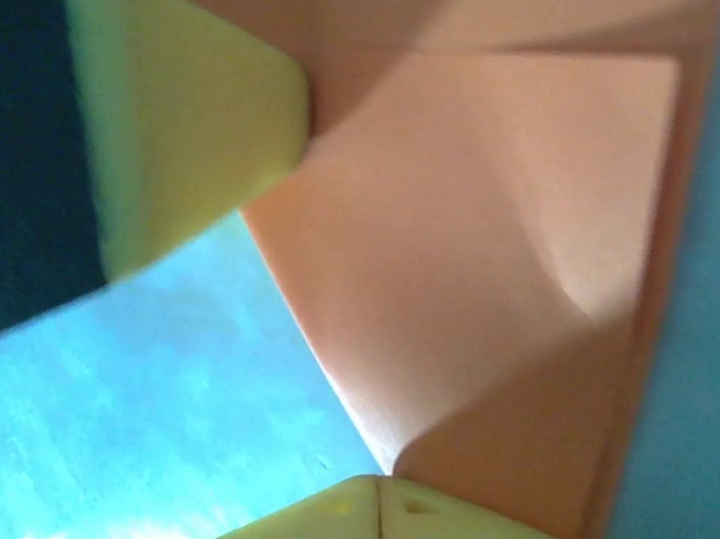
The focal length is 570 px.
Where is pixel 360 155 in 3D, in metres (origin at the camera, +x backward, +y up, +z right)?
(-0.087, 0.017, 0.000)

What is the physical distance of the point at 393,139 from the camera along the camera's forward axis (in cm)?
8.3

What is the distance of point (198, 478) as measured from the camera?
126mm

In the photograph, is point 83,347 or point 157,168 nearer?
point 157,168

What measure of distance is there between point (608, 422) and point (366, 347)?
3.8cm

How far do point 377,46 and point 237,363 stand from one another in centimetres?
6.5

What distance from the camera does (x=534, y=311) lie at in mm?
74

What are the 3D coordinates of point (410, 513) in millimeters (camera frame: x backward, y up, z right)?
(-77, -34, 7)

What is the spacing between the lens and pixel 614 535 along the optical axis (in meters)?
0.07

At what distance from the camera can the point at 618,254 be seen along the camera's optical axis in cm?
6.7

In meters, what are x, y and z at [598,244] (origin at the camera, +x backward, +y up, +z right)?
(-0.068, 0.003, 0.029)

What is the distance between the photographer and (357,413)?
3.72 inches

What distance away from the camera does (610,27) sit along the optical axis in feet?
0.21

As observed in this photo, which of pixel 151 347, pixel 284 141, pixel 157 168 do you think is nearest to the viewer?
pixel 157 168

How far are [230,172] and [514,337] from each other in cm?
4.4

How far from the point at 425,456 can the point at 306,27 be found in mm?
70

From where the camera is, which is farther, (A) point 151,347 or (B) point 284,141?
(A) point 151,347

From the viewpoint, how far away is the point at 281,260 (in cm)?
10.0

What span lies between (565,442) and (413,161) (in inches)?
1.73

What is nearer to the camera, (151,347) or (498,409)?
(498,409)

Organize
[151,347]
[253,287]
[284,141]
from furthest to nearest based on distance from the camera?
[151,347]
[253,287]
[284,141]

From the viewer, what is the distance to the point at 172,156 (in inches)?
2.65

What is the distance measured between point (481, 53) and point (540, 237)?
2.5cm
